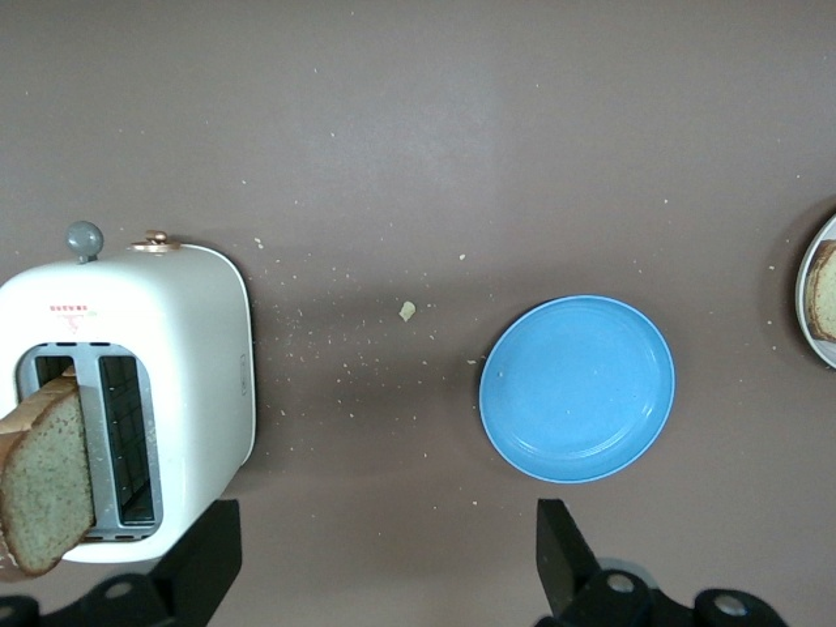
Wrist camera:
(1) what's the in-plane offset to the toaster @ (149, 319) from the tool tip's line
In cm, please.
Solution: Go 17.1cm left and 4.7cm up.
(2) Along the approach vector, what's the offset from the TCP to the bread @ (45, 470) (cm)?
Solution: About 14.6cm along the axis.
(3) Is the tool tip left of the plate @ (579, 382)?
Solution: yes
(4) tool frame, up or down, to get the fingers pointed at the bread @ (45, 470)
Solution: The gripper should go down.
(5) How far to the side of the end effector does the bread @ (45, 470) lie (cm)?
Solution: Approximately 22.6cm left.
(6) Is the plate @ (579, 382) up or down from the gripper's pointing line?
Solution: Move the gripper down.
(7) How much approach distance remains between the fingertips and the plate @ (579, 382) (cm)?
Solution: The plate @ (579, 382): 35.4cm.
